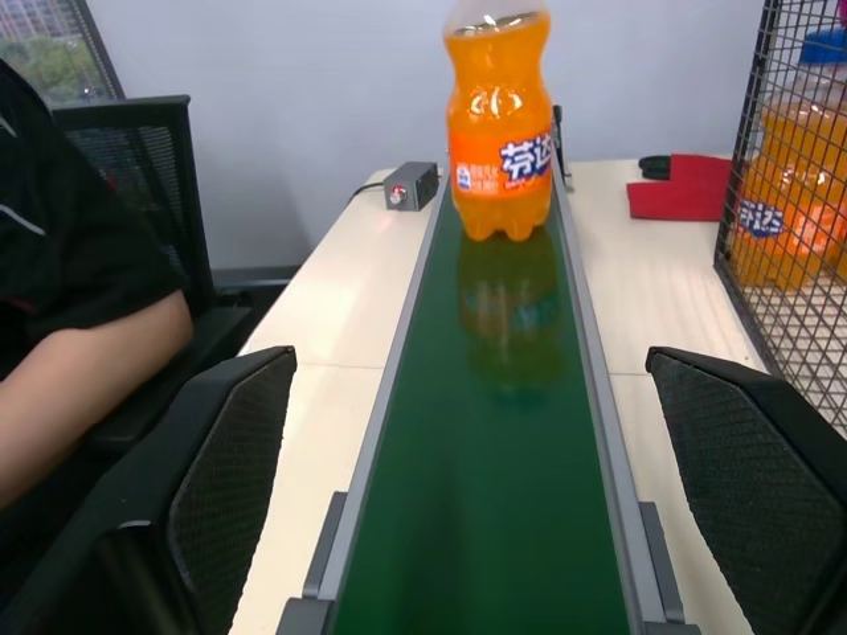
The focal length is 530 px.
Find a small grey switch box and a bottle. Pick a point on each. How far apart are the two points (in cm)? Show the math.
Small grey switch box: at (413, 184), depth ≈ 55.6 cm
Bottle: at (495, 39), depth ≈ 27.8 cm
Gap in the image plane ≈ 4.9 cm
Depth gap = 55.6 - 27.8 = 27.8 cm
Distance = sqrt(gap in the image plane^2 + depth gap^2) = sqrt(4.9^2 + 27.8^2) = 28.2 cm
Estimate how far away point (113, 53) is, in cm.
84.7
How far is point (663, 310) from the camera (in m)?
0.36
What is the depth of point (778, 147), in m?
0.31
